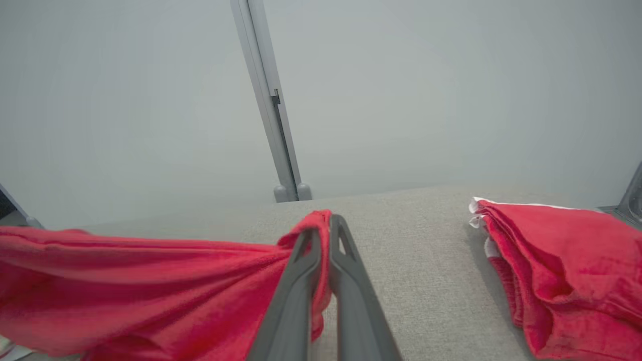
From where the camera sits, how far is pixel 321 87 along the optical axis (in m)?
0.60

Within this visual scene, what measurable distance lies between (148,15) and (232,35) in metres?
0.20

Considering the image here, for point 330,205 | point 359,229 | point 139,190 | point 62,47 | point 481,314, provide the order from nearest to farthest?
point 481,314, point 359,229, point 330,205, point 62,47, point 139,190

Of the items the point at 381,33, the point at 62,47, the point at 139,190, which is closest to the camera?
the point at 381,33

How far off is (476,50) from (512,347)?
598 millimetres

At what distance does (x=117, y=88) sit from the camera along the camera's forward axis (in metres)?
0.63

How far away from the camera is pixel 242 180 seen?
0.76m

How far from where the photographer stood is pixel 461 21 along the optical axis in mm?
505

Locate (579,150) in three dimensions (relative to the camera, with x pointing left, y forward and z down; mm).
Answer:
(-685, 621, -129)

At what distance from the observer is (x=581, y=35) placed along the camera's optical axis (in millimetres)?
493

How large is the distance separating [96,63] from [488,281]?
3.006 feet

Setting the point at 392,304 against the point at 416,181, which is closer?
the point at 392,304

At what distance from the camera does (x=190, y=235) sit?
365mm

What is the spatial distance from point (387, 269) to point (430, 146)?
0.51 metres

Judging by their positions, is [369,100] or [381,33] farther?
[369,100]

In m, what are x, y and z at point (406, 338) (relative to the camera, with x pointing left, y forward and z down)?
(-0.068, 0.191, 0.110)

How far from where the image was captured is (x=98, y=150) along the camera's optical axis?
2.410 feet

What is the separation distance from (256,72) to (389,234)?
0.52 m

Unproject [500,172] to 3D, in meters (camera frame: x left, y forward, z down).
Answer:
(-0.501, 0.672, -0.073)

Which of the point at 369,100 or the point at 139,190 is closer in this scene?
the point at 369,100

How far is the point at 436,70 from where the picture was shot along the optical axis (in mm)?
559

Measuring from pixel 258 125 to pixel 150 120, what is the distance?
11.82 inches

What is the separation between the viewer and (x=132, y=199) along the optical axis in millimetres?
823
